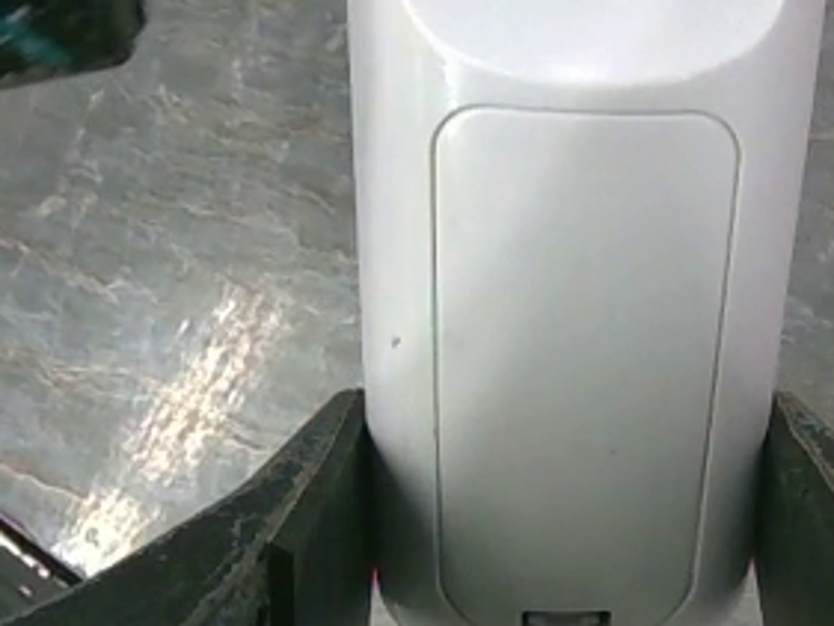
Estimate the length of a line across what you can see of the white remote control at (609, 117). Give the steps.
Physical span: about 4.2 cm
Edges: (354, 117), (808, 117)
Span in the image = 808 - 354 = 454 px
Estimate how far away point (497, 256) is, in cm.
10.7
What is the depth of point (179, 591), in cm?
8.5
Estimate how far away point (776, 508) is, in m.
0.121
